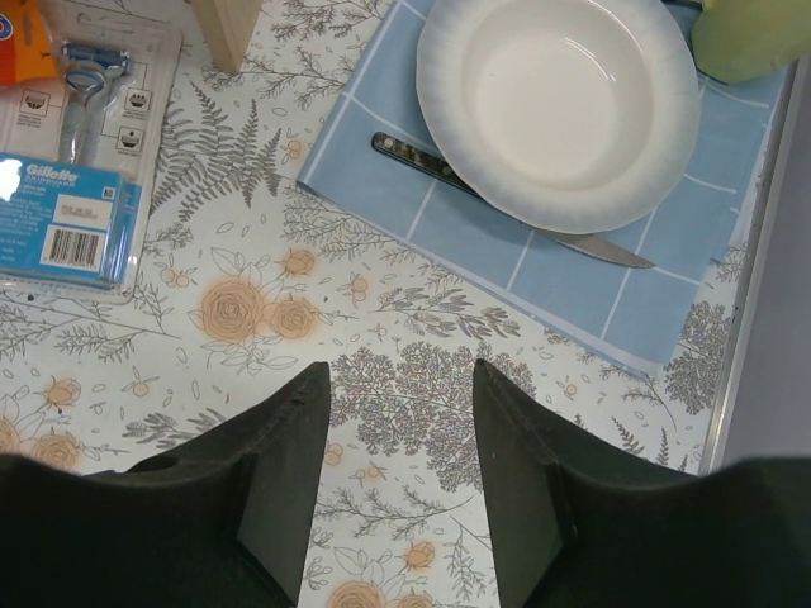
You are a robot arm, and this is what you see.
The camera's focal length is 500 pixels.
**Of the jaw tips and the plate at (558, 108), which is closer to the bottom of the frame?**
The jaw tips.

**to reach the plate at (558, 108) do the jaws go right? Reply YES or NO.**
YES.

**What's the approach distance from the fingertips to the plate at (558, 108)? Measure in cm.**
Roughly 27.6cm.

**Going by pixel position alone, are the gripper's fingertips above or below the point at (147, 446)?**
Above.

